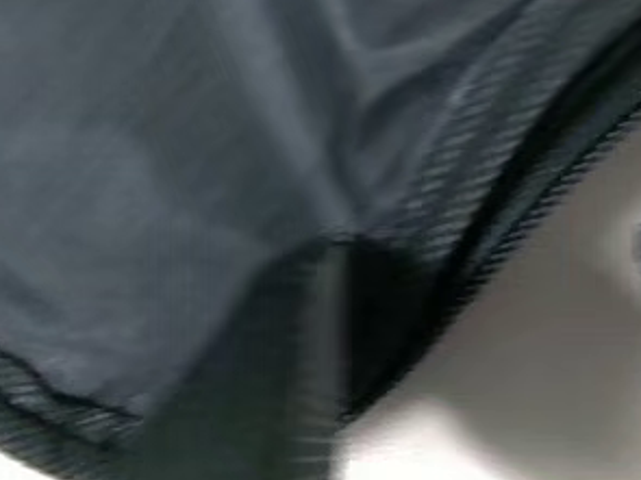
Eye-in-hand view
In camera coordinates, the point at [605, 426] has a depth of 4.2 inches.
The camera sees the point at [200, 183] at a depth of 4.1 inches.
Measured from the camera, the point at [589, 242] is 4.2 inches away.
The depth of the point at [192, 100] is 4.1 inches.
